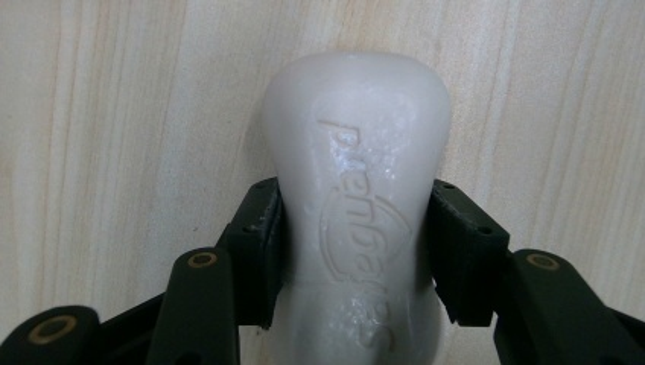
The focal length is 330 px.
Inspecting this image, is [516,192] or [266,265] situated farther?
[516,192]

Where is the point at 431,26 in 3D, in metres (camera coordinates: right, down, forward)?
(0.035, -0.051, 0.107)

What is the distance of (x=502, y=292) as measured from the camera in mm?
67

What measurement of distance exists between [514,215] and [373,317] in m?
0.070

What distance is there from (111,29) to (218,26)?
0.035m

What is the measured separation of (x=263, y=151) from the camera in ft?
0.358

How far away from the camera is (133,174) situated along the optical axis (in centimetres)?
10.9

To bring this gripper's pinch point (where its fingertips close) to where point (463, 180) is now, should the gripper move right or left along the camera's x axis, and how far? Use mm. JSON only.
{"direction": "right", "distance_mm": 37}

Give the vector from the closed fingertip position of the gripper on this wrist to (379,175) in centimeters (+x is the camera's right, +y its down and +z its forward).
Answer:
(0.3, -0.9, -4.2)

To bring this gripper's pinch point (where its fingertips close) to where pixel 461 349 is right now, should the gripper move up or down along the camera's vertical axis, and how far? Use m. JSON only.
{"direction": "down", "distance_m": 0.049}

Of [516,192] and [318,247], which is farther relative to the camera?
[516,192]

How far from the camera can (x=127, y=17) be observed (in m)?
0.106

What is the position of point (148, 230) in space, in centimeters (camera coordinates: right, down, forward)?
(-5.9, 1.6, 11.1)

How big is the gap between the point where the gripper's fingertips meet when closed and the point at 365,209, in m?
0.043

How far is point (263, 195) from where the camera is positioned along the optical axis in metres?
0.083

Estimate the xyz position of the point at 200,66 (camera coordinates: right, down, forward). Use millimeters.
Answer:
(-40, -38, 107)

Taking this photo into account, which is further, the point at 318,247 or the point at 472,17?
the point at 472,17

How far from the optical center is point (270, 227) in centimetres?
7.4

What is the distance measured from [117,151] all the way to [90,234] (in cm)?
3.0

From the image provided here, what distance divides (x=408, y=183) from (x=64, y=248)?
11.5 centimetres

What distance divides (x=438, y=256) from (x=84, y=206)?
0.113 meters

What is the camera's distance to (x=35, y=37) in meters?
0.107

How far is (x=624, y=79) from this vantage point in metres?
0.109

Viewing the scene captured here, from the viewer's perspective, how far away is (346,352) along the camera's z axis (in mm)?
70

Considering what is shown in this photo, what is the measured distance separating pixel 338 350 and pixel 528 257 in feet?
0.144
